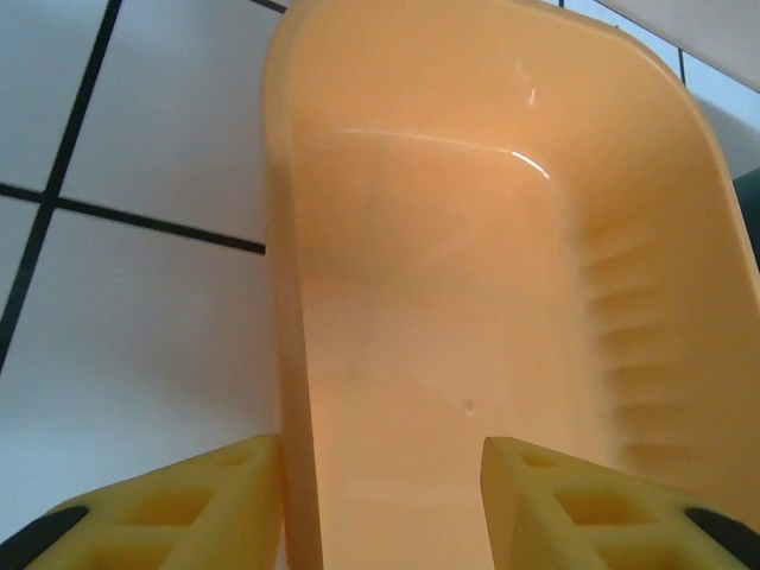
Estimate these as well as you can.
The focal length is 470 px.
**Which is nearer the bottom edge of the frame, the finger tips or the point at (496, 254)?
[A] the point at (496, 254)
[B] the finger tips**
[B]

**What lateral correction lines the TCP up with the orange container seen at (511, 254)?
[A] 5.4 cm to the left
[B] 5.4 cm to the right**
[B]

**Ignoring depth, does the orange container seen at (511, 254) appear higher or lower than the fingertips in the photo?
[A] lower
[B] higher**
[B]

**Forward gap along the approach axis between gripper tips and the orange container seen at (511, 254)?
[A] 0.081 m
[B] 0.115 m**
[B]

